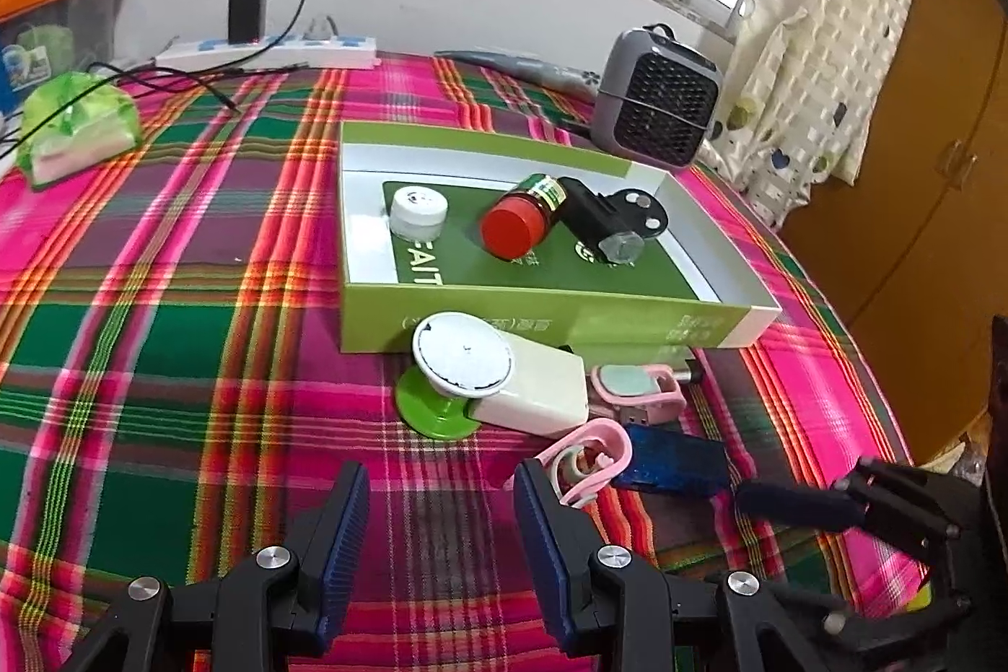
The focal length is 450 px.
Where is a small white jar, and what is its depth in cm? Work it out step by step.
Location: (418, 214)
Opposite edges: (389, 207), (444, 220)
Size in the image = √((444 - 389)² + (220 - 207)²) = 57 px
Actual size ≈ 2.7 cm
Depth = focal length × actual size / size in the image = 450 × 2.7 / 57 = 21.3 cm
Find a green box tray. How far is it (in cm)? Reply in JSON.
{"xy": [534, 318], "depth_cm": 16.7}
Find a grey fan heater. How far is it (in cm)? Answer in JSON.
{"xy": [656, 91], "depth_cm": 30.4}
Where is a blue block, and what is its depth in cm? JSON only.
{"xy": [675, 459], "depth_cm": 15.0}
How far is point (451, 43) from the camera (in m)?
0.57
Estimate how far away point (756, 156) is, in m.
0.71
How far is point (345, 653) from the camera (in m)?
0.10
